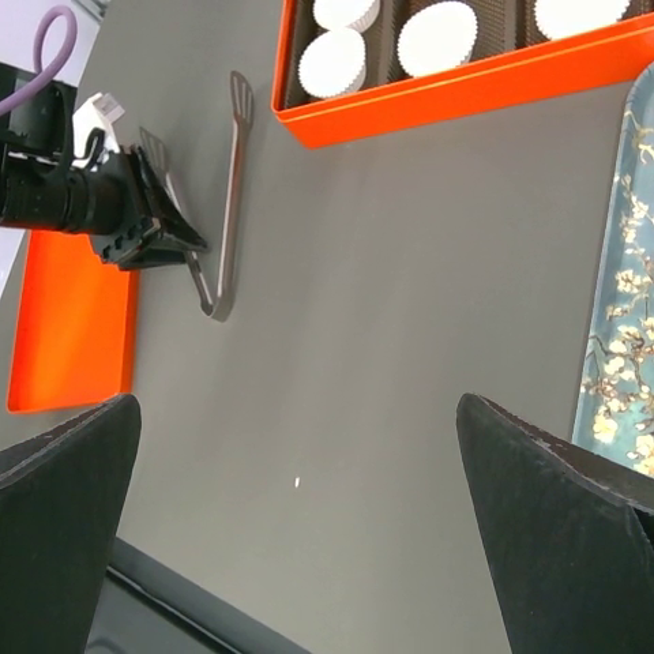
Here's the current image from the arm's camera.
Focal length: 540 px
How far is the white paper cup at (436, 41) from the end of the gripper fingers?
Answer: Approximately 16.7 inches
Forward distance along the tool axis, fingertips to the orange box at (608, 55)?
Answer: Approximately 12.4 inches
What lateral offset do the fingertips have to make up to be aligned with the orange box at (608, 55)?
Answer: 8.6 inches right
